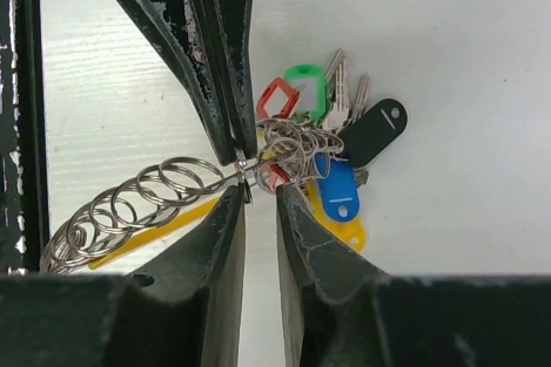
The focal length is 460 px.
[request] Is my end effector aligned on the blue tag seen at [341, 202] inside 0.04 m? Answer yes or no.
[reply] no
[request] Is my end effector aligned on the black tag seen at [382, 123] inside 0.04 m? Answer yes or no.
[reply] no
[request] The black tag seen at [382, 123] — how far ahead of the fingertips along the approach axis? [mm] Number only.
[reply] 86
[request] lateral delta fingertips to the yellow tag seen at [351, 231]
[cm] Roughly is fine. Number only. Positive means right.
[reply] 5
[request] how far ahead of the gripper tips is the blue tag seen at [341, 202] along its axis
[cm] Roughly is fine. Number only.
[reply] 5
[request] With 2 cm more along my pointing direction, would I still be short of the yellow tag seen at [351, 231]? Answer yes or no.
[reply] yes
